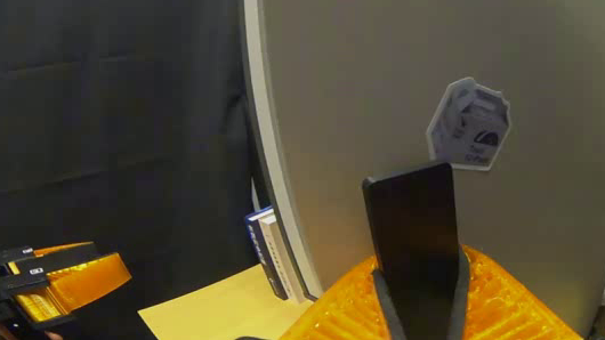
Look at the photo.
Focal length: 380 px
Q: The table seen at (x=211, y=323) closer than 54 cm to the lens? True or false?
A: False
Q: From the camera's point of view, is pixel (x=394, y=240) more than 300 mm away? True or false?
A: False
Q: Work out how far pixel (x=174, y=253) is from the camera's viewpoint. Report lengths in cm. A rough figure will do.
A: 98
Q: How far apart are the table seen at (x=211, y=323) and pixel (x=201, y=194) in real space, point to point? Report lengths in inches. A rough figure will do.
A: 16
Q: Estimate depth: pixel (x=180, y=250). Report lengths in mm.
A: 994
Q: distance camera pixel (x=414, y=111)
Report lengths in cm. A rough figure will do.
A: 14
